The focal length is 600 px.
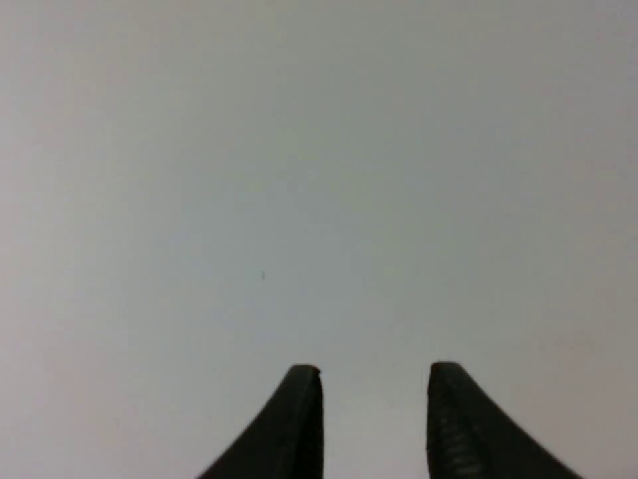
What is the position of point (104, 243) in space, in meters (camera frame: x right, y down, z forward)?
(-0.138, 0.003, 0.398)

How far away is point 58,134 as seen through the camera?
14.92 inches

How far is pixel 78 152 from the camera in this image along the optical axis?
15.03 inches

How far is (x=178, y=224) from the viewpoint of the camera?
15.56 inches

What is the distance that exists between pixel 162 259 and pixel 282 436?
0.328m

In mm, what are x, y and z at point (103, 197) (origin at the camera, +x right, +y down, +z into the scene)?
(-135, -26, 389)

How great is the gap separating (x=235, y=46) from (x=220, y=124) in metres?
0.047

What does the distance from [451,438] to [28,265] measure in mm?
372

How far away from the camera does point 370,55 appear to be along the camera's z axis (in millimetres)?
367

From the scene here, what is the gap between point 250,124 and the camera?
377mm

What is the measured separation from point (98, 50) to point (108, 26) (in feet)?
0.050

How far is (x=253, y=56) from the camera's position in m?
0.365

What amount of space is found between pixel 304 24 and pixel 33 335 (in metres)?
0.271

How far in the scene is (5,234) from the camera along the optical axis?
39.6 centimetres

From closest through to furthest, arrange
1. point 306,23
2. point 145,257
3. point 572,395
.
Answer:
point 306,23 < point 145,257 < point 572,395

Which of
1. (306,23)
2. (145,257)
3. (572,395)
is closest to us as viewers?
(306,23)

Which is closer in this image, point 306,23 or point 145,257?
point 306,23

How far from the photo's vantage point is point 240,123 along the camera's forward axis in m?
0.376

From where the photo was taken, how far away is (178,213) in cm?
39.3

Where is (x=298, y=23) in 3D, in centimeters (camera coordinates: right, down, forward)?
(-1.2, -12.7, 35.9)

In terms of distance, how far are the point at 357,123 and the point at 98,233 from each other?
0.590 ft

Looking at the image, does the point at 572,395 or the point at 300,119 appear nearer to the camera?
the point at 300,119
